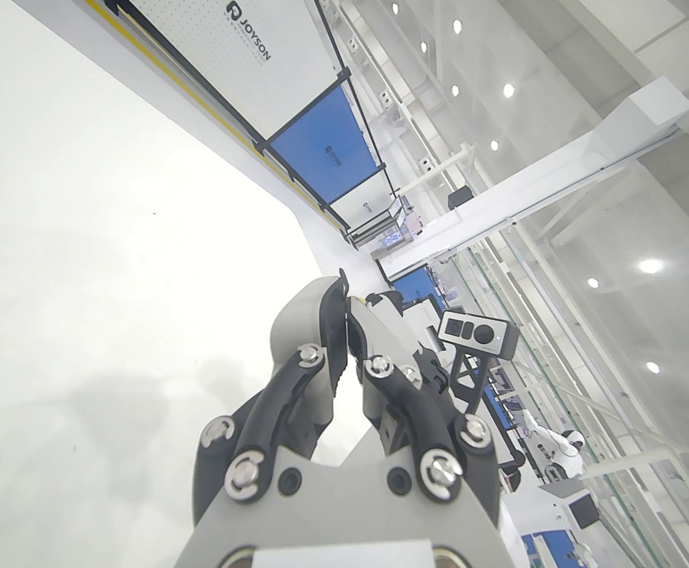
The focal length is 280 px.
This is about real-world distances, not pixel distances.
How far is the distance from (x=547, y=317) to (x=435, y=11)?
4.886 metres

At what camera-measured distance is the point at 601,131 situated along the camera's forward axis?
6.898 ft

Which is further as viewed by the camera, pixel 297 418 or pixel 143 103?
pixel 143 103

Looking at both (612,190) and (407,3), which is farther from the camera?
(407,3)

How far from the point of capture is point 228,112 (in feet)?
6.913

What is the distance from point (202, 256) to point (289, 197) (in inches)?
96.45

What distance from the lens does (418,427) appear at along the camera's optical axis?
0.226 ft

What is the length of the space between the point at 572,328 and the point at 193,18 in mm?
5441

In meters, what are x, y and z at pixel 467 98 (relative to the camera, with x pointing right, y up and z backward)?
(1.846, 2.786, -4.033)

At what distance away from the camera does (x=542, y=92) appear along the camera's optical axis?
9.358ft

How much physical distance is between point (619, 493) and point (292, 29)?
675.3 cm

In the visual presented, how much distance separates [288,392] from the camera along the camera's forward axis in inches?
3.10

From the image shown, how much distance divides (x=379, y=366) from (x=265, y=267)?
16.54 inches

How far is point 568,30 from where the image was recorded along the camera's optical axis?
234.2 cm

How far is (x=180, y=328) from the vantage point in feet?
0.851

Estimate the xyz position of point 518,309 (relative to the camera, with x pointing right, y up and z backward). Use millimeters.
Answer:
(3061, -458, -4625)

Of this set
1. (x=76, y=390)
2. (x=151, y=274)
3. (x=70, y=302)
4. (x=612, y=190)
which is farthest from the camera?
(x=612, y=190)

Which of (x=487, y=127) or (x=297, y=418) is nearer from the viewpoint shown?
(x=297, y=418)

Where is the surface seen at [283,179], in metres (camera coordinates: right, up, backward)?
(-0.616, 1.052, -2.676)

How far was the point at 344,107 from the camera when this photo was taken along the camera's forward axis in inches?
91.88

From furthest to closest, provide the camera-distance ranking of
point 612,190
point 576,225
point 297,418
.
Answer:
point 576,225 > point 612,190 > point 297,418

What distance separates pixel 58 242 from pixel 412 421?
0.935ft

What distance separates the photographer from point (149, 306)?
0.241 metres
